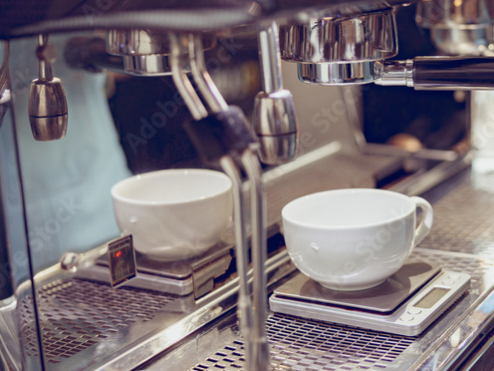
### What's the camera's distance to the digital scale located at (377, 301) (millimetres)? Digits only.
790

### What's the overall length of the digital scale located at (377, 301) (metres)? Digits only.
0.150

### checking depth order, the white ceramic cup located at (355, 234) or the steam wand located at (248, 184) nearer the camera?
steam wand

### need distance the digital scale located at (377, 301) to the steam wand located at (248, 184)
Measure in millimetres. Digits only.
185

